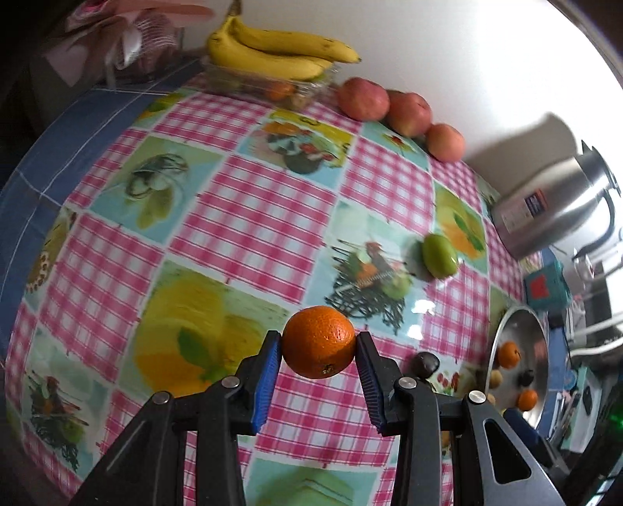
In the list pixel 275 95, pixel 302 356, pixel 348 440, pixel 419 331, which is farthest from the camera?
pixel 275 95

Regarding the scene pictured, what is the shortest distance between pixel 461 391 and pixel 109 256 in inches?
15.14

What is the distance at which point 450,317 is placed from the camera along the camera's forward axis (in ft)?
0.77

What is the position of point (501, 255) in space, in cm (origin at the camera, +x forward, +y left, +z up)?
(31.0, -30.9, 3.2)

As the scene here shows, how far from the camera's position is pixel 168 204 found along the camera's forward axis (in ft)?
0.61

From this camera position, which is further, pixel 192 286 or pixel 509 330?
pixel 509 330

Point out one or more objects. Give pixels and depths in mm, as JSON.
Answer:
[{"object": "pebbly-skinned orange", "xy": [318, 347], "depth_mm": 106}, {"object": "glossy tablecloth", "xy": [253, 217], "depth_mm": 207}]

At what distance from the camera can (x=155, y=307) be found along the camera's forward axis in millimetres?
158

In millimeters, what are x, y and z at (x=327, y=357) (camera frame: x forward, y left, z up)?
(106, -5, -39)

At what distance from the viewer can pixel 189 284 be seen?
0.17 metres

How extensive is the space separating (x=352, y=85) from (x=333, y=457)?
433mm

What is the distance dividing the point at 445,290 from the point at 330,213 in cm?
15.6

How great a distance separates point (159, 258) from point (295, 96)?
0.842 ft

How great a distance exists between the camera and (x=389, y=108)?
0.30m

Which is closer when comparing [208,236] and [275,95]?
[208,236]

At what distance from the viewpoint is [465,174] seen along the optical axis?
1.166ft

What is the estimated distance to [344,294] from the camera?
0.21 meters

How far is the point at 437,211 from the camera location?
0.920 ft
